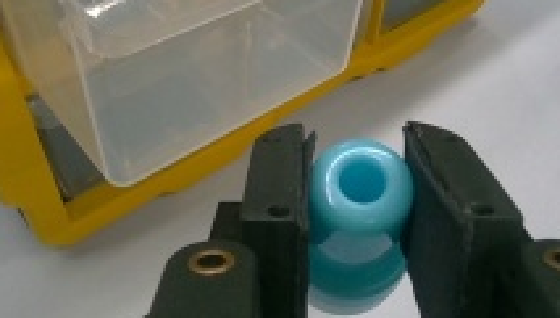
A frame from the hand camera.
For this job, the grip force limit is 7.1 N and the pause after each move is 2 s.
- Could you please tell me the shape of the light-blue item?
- It is rounded, with a round opening in the top.
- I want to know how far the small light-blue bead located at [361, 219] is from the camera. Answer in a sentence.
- The small light-blue bead located at [361, 219] sits 90 mm from the camera.
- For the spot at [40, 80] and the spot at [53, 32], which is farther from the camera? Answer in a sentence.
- Of the spot at [40, 80] and the spot at [53, 32], the more remote from the camera is the spot at [40, 80].
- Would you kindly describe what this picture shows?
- A dark gripper holds a shiny, rounded light-blue bead above a pale surface, with a clear plastic container and a yellow frame behind it.
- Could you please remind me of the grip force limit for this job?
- 7.1 N
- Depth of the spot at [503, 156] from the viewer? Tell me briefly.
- The depth at the spot at [503, 156] is 378 mm.
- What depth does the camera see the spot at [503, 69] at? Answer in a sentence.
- In camera coordinates, the spot at [503, 69] has a depth of 441 mm.
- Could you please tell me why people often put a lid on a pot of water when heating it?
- A lid keeps the heat in, so the water boils sooner.
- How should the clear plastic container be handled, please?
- Hold it gently by its sides and keep it level so that nothing inside spills out.
